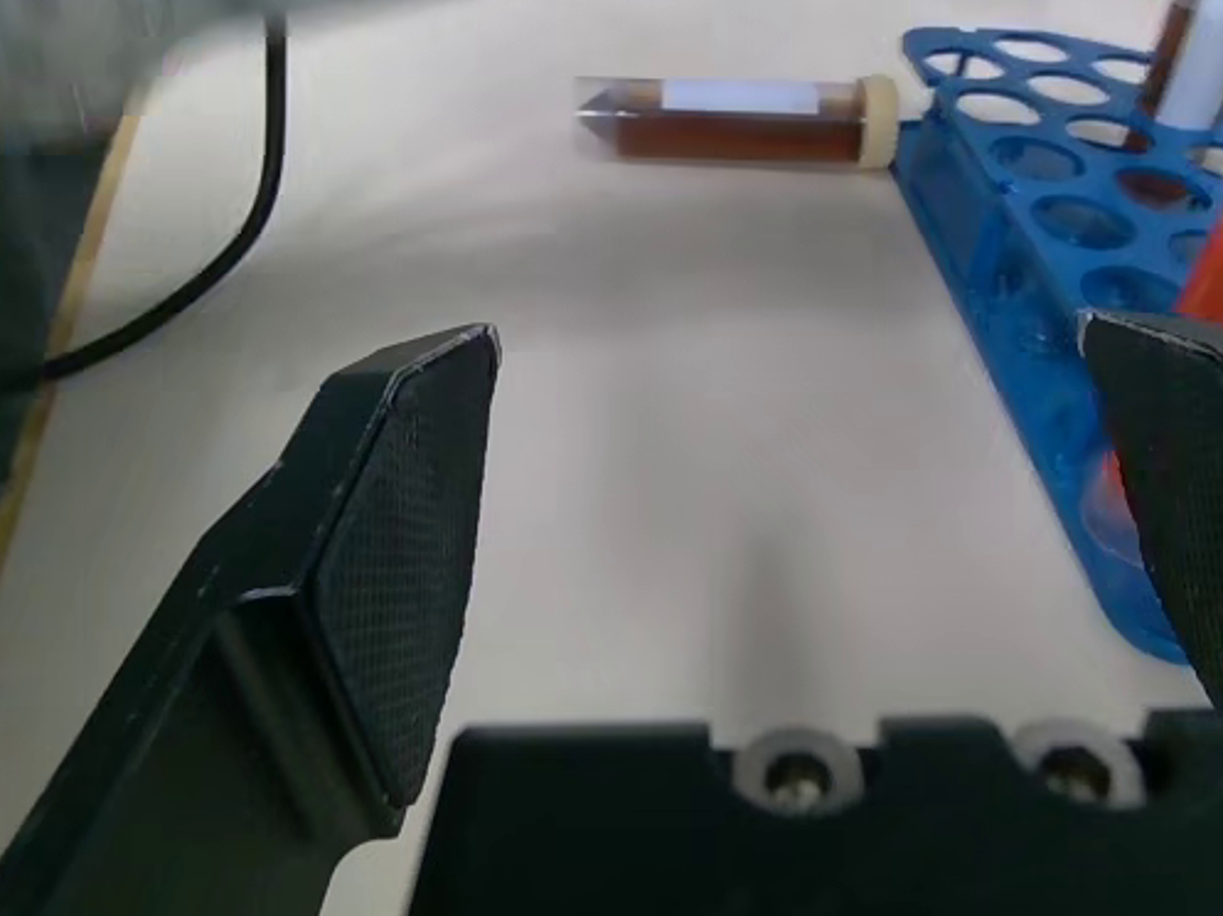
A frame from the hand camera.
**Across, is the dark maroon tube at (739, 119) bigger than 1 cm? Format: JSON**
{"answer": true}

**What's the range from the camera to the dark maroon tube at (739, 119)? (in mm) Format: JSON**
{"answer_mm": 334}

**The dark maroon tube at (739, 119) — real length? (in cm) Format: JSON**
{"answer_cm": 10.6}

